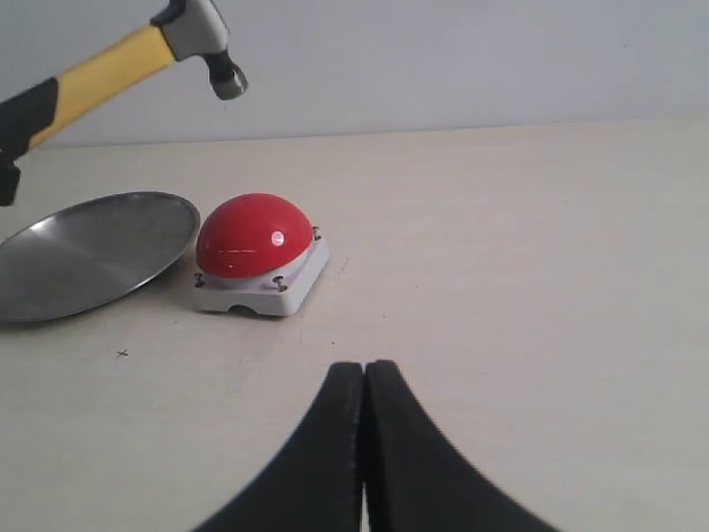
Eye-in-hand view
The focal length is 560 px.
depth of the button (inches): 15.9
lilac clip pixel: not in this picture
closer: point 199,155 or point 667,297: point 667,297
